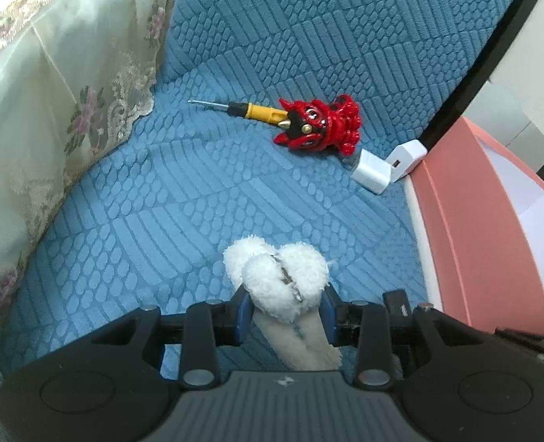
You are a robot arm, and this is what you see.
Along the viewing direction, how far away is the point at (259, 209) (inches)?
About 11 inches from the camera.
Between the point at (259, 209) and the point at (151, 291), what's the distance (inches)?
I'd say 5 inches.
Estimate how far from the lens the point at (225, 8) is. Use inches.
Somewhere near 11 inches.
From where this photo was taken, how far away is the point at (425, 285) (inches)?
It's 12 inches away.
Work out how far the point at (521, 199) is from the camera's viewpoint. Use inches.
17 inches or so.
Depth to the point at (368, 346), please. Use inches.
The depth is 3 inches.
closer one? the point at (520, 97) / the point at (151, 291)
The point at (151, 291), it seems.
How far apart are the point at (520, 97) and the point at (225, 8) in real space, point to point (inches)?
About 17 inches apart.
